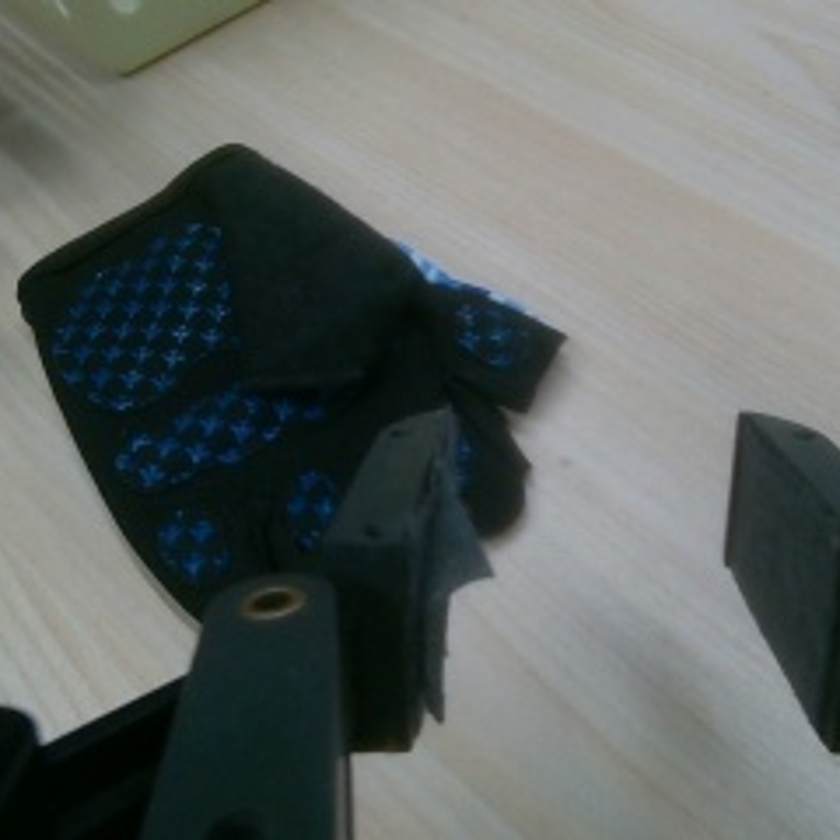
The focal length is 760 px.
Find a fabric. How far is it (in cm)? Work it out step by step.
Location: (250, 330)
Edges: (92, 473), (468, 285)
Apparent size = sqrt((468 - 92)**2 + (473 - 285)**2) = 420 px
True size ~ 8.9 cm
Distance = focal length * true size / apparent size = 760 * 8.9 / 420 = 16.1 cm
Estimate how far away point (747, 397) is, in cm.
16.3
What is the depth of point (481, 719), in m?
0.134
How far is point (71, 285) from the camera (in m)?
0.185
